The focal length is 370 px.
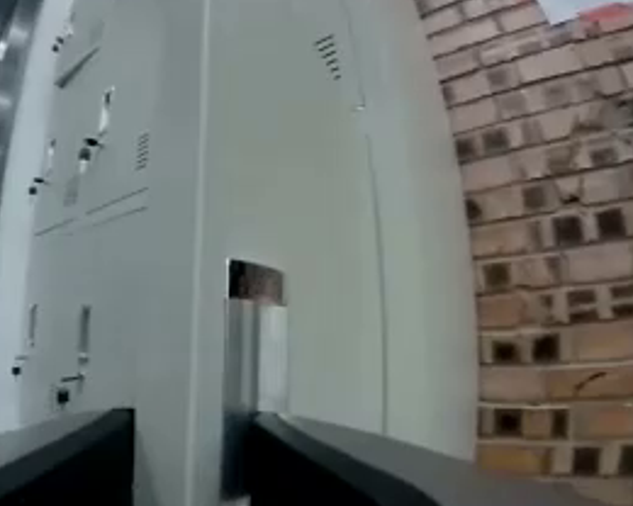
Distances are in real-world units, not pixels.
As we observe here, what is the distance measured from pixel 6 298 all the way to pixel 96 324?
15.98 inches

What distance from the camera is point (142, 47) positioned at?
0.582 m

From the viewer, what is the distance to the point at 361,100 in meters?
0.343

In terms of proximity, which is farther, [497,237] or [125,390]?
[497,237]

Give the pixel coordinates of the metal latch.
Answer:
[254,339]

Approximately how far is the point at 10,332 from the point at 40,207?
324 millimetres

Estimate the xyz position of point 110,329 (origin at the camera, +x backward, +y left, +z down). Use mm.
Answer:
(-499, 311, 123)

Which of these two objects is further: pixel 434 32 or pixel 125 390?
pixel 434 32

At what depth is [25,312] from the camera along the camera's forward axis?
0.697 metres

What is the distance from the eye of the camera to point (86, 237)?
57.9cm

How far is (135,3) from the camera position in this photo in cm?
63.1

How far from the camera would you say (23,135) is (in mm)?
742

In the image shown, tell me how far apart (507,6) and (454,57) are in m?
0.163

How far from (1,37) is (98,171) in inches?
33.98

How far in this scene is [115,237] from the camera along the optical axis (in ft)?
1.736

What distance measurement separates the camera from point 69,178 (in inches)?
26.01

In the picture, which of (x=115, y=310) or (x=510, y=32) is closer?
(x=115, y=310)

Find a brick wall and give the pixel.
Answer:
[617,169]

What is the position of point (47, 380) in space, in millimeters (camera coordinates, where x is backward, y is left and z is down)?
(-590, 529, 272)
